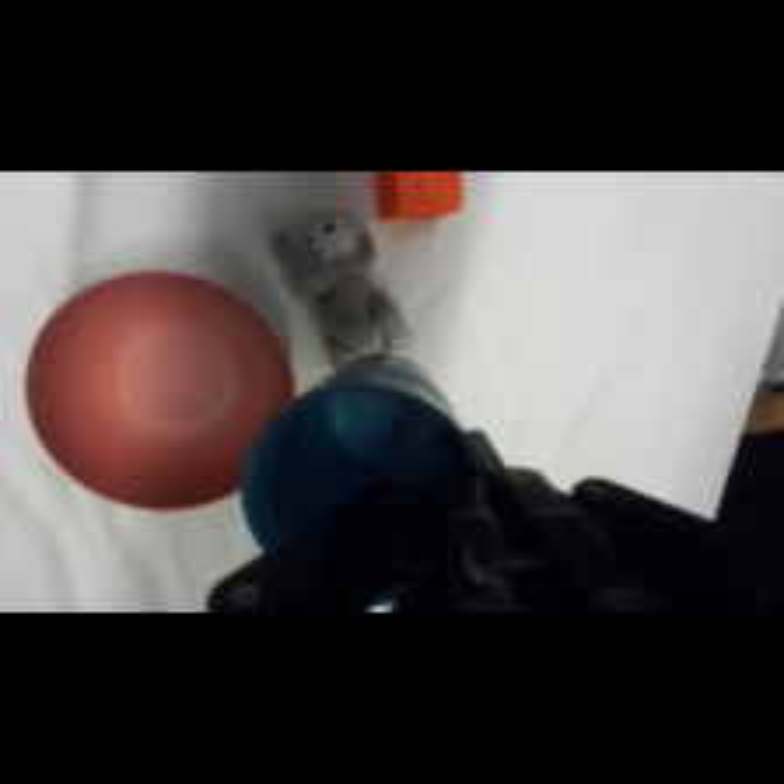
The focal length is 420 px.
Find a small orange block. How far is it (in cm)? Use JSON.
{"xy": [400, 194], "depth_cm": 32.2}
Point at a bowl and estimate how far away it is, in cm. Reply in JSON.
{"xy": [152, 390], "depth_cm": 34.9}
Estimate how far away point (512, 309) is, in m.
0.434
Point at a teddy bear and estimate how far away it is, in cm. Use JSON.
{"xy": [323, 264], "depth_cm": 32.2}
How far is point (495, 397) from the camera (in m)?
0.450
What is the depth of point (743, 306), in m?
0.537
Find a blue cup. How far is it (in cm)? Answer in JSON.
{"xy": [379, 421], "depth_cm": 20.0}
